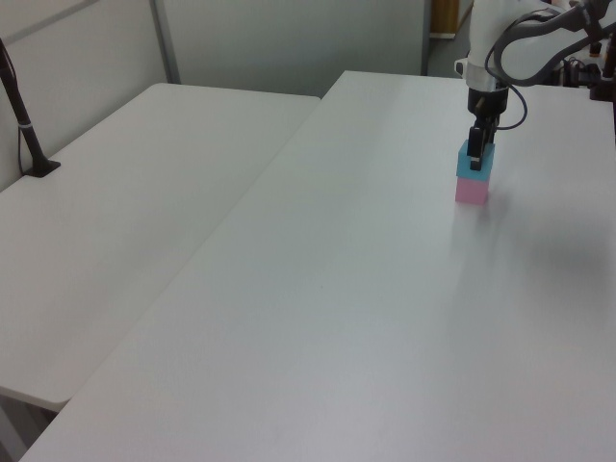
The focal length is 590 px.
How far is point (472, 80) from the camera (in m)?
1.118
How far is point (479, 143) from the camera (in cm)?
114.9
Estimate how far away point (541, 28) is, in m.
0.928
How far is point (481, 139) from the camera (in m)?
1.143
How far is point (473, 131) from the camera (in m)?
1.144
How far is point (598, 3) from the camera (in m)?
0.872
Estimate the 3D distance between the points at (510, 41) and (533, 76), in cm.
6.8
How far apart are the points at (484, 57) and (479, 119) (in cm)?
12.8
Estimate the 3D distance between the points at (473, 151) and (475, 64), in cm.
17.1
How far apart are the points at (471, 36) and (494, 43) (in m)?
0.049
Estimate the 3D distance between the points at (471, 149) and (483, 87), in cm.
12.4
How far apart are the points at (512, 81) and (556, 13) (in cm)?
14.1
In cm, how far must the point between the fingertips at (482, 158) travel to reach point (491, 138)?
5.1
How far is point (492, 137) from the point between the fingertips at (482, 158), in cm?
5.3
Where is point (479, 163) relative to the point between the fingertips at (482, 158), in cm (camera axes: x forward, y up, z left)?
-4.8, -1.6, 2.0
